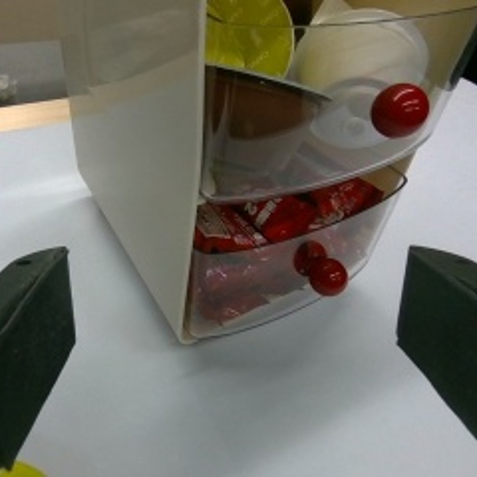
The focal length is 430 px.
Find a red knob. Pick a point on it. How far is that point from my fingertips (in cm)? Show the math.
Where the fingertips would meet: pixel (242, 263), depth ~ 11.2 cm
Red knob: pixel (400, 112), depth ~ 13.3 cm
Forward = object depth - fingertip depth = 13.3 - 11.2 = 2.1 cm
Right of the fingertips ~ 5.2 cm
Down from the fingertips ~ -4.6 cm
Straight-line distance = sqrt(forward**2 + right**2 + down**2) = sqrt(2.1**2 + 5.2**2 + (-4.6)**2) = 7.3 cm
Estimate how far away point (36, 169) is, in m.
0.335
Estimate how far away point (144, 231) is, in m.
0.206
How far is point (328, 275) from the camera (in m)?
0.190
